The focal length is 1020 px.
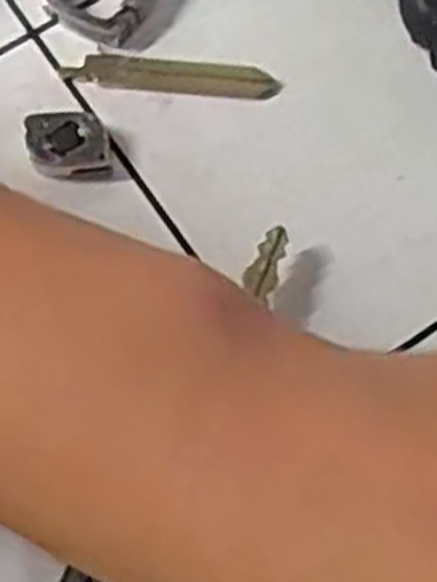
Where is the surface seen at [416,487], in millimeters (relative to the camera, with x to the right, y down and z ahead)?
(29, 28, 147)

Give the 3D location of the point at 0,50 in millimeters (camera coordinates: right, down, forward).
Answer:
(-56, -62, 262)

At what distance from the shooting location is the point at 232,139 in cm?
25.4

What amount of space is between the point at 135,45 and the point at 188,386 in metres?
0.138

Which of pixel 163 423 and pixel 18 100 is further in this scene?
pixel 18 100

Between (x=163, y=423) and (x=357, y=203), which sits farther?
(x=357, y=203)

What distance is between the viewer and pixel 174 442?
0.480 ft

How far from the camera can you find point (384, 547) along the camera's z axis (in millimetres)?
143

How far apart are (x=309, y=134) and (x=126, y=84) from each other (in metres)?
0.048

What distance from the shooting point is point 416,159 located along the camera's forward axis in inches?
9.84

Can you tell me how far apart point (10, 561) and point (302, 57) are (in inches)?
5.51

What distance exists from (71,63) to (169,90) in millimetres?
26

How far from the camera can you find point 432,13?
24.7cm

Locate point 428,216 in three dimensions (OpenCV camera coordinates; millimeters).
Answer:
(51, -18, 246)

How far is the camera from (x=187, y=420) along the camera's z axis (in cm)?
14.8

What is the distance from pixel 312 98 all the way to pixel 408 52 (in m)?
0.027

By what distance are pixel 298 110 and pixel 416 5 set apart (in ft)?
0.127

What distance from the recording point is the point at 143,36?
0.263 m

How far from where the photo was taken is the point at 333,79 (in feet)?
0.846

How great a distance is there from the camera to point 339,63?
259mm
